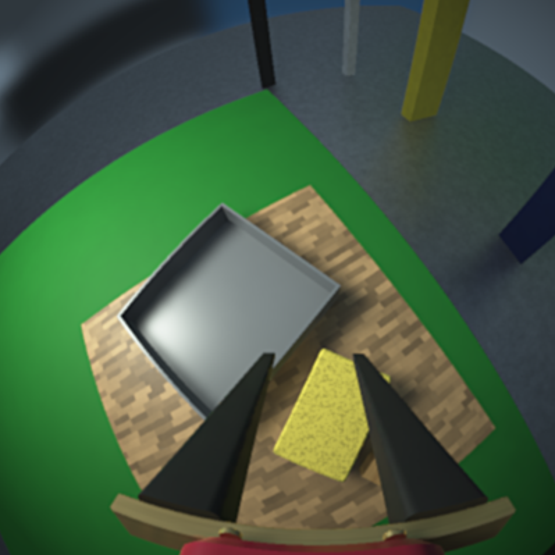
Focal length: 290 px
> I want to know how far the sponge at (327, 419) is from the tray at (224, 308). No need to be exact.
17 centimeters
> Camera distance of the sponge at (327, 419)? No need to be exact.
24 centimeters
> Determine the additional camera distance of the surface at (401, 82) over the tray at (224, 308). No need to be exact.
163 centimeters
